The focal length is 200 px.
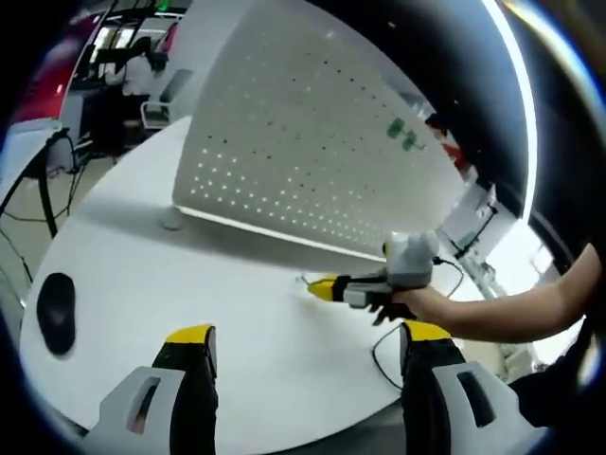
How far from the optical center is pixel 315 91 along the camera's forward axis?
0.822 ft

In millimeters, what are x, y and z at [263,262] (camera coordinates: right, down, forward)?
(-76, 53, 350)

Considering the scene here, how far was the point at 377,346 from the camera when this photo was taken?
31.8 cm

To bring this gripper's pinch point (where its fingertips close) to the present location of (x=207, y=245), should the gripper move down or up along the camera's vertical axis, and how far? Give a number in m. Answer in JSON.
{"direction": "up", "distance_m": 0.028}

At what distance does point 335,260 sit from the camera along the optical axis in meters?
0.47

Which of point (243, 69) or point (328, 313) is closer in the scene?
point (243, 69)

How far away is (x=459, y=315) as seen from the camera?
0.20 m

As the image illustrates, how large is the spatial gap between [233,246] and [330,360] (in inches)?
9.75

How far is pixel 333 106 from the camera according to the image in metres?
0.27

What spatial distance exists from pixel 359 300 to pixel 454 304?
0.14 m

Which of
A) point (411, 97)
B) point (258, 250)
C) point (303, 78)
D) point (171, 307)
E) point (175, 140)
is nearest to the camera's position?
point (171, 307)

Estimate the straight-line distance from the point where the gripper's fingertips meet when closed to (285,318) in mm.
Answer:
178

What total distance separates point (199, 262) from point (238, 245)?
3.41 inches

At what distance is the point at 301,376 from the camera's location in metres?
0.22

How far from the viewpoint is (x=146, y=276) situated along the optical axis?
7.95 inches

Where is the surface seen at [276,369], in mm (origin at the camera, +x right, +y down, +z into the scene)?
(-37, 173, 210)

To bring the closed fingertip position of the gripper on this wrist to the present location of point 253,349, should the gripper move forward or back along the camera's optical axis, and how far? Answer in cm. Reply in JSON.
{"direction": "forward", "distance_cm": 9.3}

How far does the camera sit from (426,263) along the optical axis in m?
0.22

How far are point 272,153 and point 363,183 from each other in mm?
193

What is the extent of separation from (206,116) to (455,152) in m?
4.59

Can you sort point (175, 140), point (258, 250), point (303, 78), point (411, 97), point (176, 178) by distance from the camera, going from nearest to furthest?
1. point (303, 78)
2. point (176, 178)
3. point (258, 250)
4. point (175, 140)
5. point (411, 97)

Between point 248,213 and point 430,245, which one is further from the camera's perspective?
point 248,213

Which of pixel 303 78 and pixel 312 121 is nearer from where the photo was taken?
pixel 303 78

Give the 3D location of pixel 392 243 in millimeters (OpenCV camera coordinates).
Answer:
(112, 14, 246)

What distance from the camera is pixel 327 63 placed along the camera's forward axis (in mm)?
221

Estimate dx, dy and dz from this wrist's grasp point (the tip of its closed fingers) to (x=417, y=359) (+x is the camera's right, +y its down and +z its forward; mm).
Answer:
(50, 4, -61)

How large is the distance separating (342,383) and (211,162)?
0.39m
